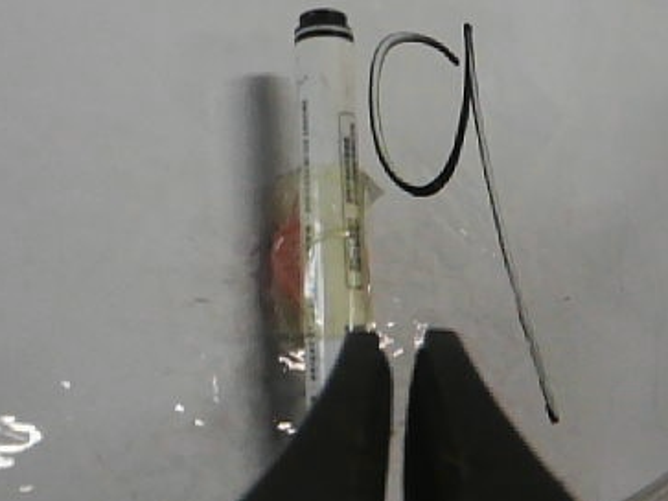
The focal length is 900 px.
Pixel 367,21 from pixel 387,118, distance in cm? Looks like 3.1 centimetres.
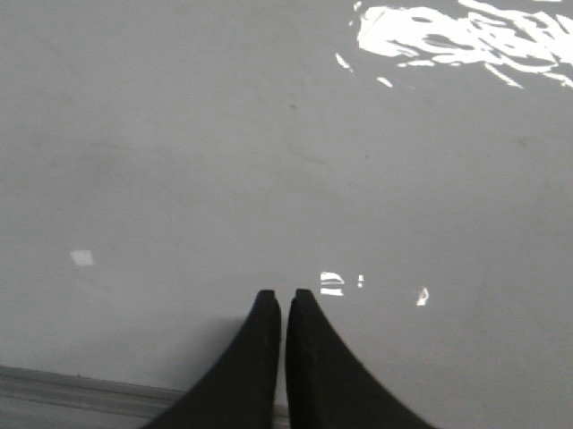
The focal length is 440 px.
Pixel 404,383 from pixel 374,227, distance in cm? Looks like 5.0 centimetres.
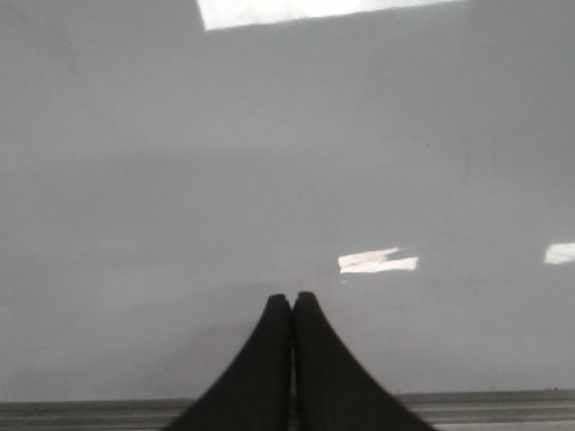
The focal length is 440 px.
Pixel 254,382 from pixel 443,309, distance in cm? Looks like 9.4 centimetres.
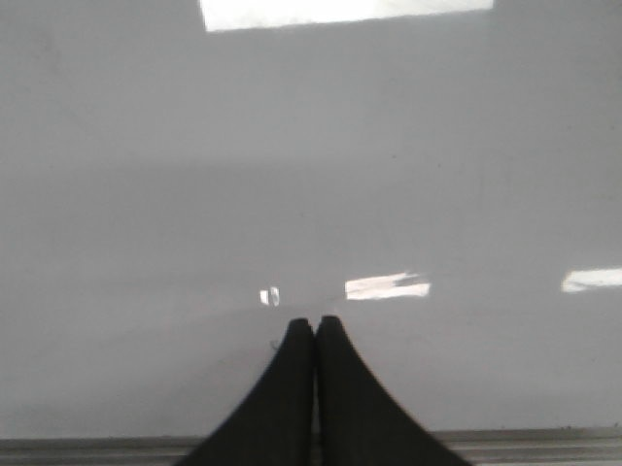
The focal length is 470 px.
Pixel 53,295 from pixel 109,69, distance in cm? Looks like 7.3 centimetres.
